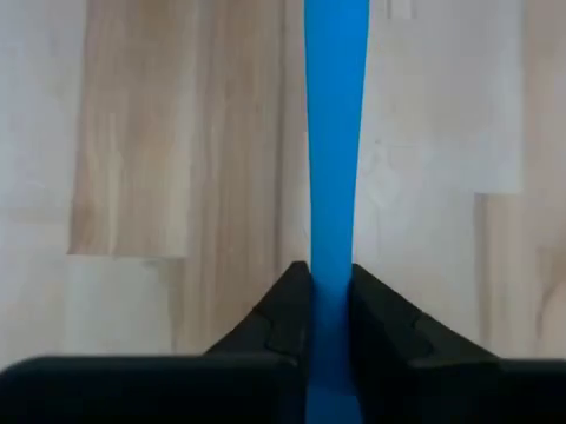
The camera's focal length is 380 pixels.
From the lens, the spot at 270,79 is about 150 mm away.
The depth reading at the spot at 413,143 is 150 mm.
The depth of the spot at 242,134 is 148 mm.
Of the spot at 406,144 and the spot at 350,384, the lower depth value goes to the spot at 350,384.
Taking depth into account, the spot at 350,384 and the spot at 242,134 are 97 mm apart.
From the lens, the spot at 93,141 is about 146 mm away.
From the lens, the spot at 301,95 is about 150 mm away.
